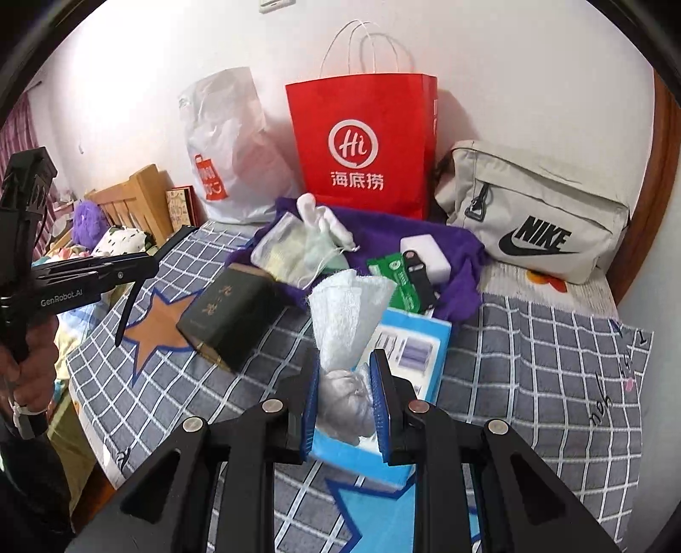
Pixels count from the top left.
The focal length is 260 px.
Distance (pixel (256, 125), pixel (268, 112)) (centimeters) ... 14.4
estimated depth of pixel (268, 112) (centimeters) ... 48.1
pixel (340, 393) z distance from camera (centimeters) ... 10.5
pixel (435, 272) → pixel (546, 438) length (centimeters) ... 25.1
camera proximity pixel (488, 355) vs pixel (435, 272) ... pixel (488, 355)
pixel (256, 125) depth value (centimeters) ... 38.8
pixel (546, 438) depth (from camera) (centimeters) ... 17.9
